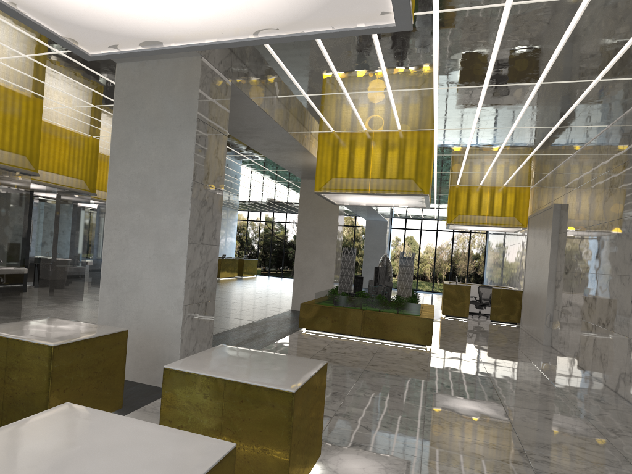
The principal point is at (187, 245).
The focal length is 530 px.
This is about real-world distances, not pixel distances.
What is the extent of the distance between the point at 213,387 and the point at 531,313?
757 inches

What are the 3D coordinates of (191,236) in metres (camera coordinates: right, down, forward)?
(0.06, -0.14, 8.51)

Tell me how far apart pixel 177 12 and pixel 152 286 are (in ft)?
17.1

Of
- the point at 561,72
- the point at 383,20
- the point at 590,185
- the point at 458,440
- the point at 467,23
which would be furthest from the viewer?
the point at 590,185

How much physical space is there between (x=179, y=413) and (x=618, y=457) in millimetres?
6111

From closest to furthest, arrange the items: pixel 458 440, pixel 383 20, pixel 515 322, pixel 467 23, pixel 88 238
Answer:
pixel 383 20 < pixel 458 440 < pixel 467 23 < pixel 515 322 < pixel 88 238

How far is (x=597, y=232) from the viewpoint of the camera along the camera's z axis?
1275cm

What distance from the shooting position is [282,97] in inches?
480

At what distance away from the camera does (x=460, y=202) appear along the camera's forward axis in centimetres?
2348

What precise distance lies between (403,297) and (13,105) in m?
12.9

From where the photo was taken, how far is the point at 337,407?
818 centimetres

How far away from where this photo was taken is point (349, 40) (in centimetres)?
867

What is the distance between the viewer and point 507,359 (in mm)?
13684

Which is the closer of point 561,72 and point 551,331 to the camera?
point 561,72

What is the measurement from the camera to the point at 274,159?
1740 centimetres

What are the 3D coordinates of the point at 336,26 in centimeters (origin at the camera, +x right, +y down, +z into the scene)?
(118, -173, 416)

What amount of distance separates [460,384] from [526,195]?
51.8 ft

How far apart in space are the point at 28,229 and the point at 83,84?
935 cm

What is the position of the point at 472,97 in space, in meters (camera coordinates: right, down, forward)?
(6.00, -3.11, 11.09)

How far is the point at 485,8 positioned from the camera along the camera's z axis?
7249 mm

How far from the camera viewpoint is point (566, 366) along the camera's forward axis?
13372 millimetres

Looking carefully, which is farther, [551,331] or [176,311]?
[551,331]
